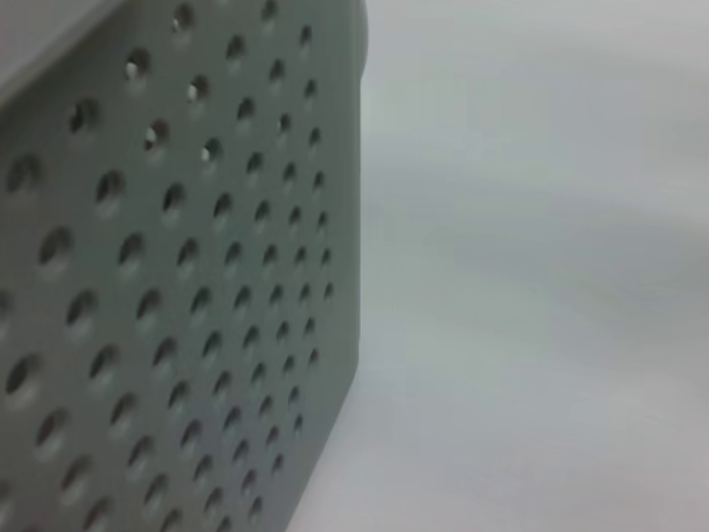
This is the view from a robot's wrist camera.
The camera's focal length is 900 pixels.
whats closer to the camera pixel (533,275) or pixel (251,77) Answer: Pixel (251,77)
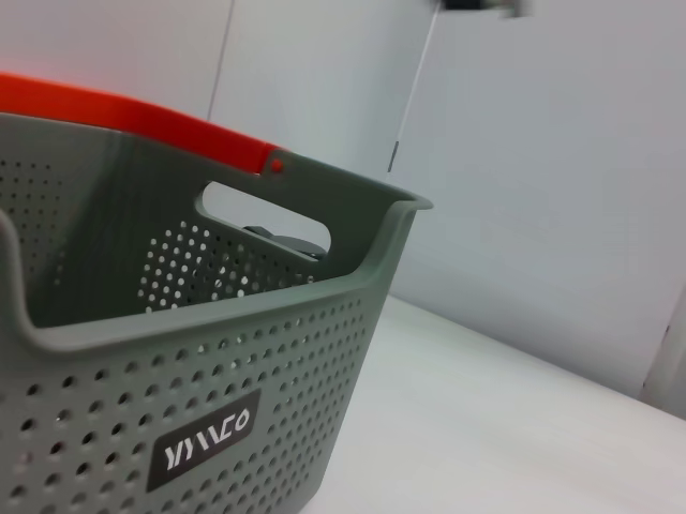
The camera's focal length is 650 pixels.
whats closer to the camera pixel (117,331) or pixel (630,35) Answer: Pixel (117,331)
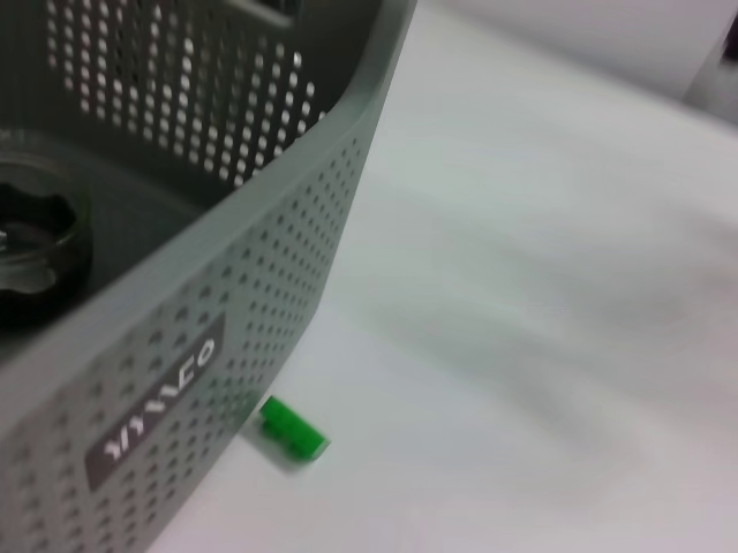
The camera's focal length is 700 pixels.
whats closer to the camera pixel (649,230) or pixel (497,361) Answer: Pixel (497,361)
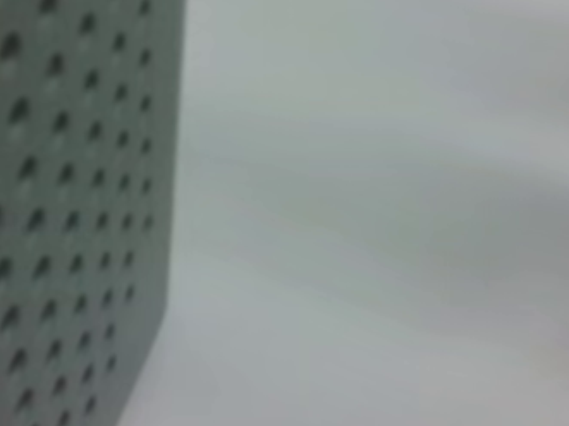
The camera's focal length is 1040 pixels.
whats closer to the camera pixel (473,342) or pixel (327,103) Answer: Pixel (473,342)
